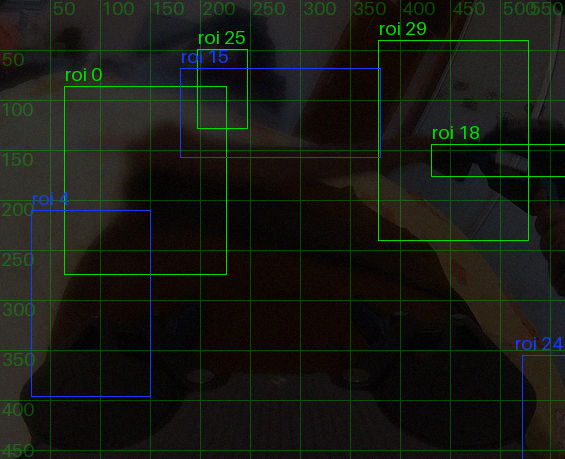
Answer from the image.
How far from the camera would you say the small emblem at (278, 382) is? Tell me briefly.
Approximately 2.3 inches.

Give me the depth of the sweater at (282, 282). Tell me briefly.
Roughly 7.8 inches.

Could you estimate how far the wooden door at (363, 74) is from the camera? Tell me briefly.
Its depth is about 84.5 inches.

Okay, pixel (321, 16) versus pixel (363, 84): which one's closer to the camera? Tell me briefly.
Pretty sure it's pixel (321, 16).

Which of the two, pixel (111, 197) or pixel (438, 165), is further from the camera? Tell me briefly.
It would be pixel (438, 165).

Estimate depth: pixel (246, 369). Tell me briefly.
I'd say 5.1 inches.

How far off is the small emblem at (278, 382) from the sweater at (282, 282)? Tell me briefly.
Around 5.5 inches.

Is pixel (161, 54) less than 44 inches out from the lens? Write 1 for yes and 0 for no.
0

